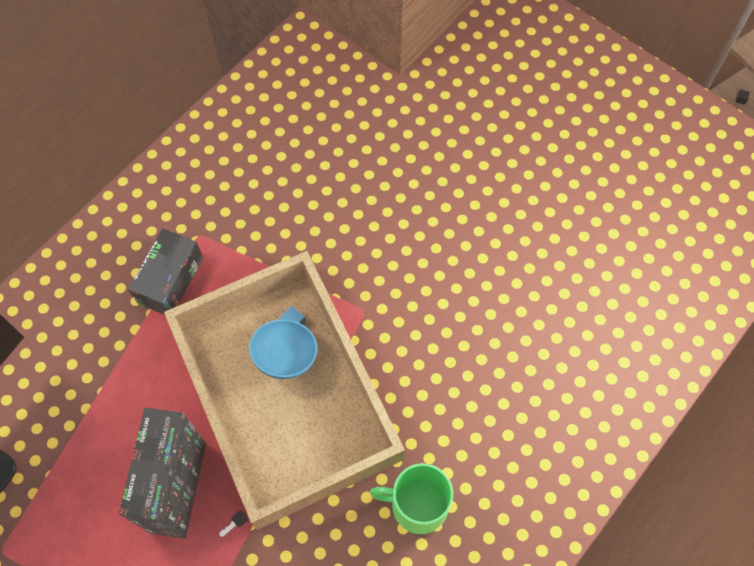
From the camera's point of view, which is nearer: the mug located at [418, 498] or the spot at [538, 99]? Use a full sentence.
Of the spot at [538, 99] and the mug located at [418, 498], the one nearer the lens is the mug located at [418, 498].
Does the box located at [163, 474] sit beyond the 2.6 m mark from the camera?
No
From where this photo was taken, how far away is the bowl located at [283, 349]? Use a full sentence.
The camera depth at the bowl located at [283, 349] is 1.58 m.
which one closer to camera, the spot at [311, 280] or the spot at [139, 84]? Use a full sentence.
In this photo, of the spot at [311, 280] and the spot at [139, 84], the one closer to the camera is the spot at [311, 280].
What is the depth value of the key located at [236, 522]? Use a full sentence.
From where the picture was taken, the key located at [236, 522] is about 1.49 m away.
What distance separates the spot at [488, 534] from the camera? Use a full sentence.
Looking through the camera, the spot at [488, 534] is about 1.49 m away.
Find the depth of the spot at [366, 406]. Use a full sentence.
The z-distance from the camera to the spot at [366, 406] is 1.57 m.
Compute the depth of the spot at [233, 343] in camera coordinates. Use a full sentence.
From the lens, the spot at [233, 343] is about 1.61 m away.
